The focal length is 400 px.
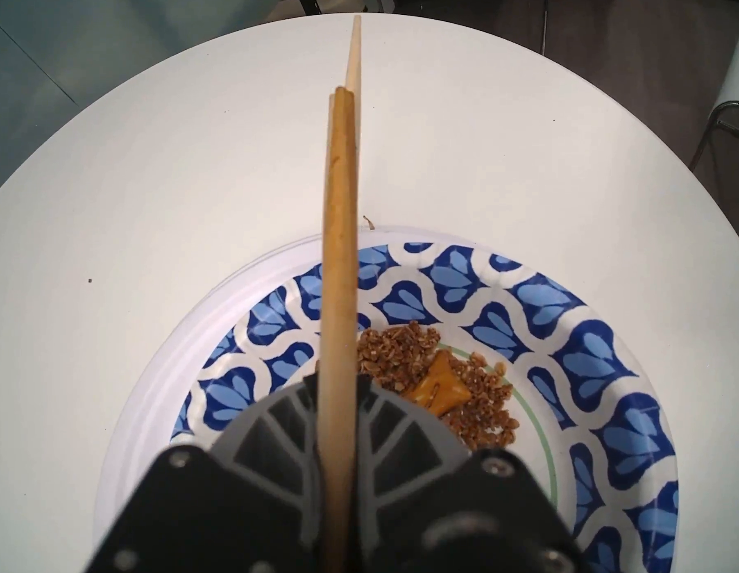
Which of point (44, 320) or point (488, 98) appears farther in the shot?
point (44, 320)

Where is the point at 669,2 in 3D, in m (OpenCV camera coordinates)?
(1.144, -1.048, 1.230)

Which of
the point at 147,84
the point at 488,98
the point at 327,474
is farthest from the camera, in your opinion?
the point at 147,84

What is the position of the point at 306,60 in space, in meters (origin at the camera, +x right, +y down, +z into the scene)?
(-0.058, -0.216, 0.361)

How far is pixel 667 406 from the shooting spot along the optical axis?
0.16 meters

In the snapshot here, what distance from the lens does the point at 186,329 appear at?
0.732ft

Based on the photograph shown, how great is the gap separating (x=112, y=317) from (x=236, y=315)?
13.4 cm

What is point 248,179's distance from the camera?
305mm

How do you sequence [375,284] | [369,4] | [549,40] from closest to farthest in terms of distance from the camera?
[375,284]
[549,40]
[369,4]

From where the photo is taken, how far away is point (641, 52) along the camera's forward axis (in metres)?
1.15

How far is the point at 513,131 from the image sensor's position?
25.0 centimetres

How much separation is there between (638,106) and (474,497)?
136.8 cm

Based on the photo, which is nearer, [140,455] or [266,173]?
[140,455]

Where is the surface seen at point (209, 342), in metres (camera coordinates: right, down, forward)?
(-0.091, 0.032, 0.221)

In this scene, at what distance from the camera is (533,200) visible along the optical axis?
224 millimetres

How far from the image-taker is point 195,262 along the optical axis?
0.28m

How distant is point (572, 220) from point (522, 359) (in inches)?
3.87

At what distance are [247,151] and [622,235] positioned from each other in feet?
0.91

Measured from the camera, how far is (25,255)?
0.37m

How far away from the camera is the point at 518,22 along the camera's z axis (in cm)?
136.7

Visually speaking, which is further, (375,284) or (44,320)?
(44,320)

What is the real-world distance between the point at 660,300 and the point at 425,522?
0.576ft

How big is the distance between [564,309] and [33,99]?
0.87 meters
